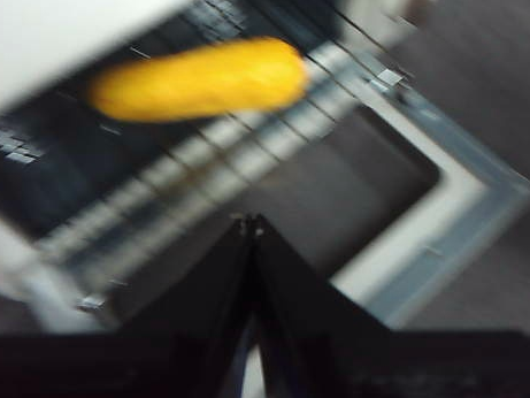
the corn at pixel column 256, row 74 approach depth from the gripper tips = 15 cm
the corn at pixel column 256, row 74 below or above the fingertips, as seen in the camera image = above
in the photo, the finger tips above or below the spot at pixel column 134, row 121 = below
